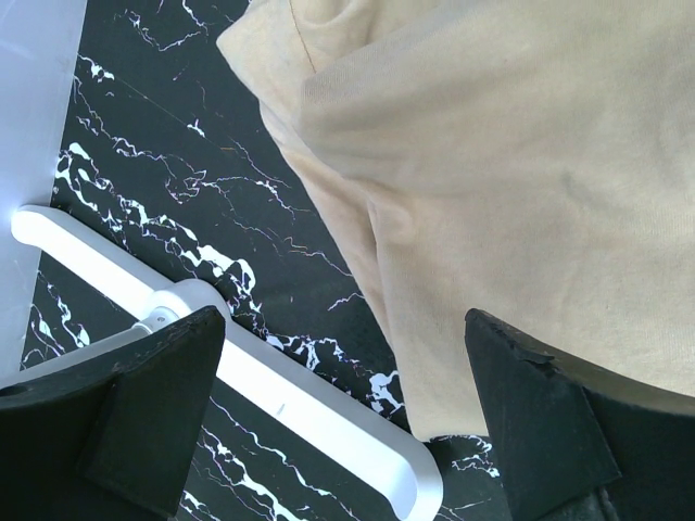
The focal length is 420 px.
- sensor-to-surface at (266, 484) distance (centimetres): 29.0
- depth of the surface at (164, 166) (centimetres): 28.6
- the surface at (300, 244) z-depth (centimetres): 24.6
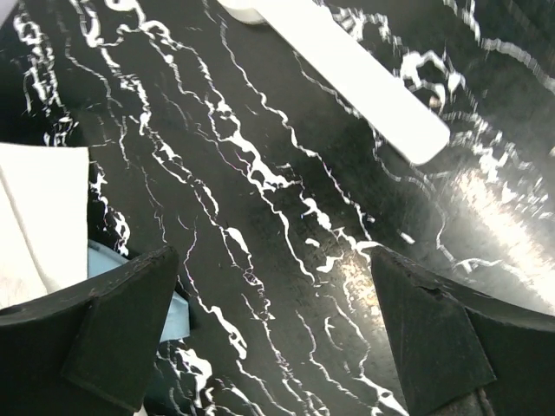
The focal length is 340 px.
- sensor-to-surface at (376, 226) distance (centimetres): 24.5
- depth of the surface at (15, 198) (centimetres): 30.6
- the surface at (257, 66) z-depth (centimetres): 26.5
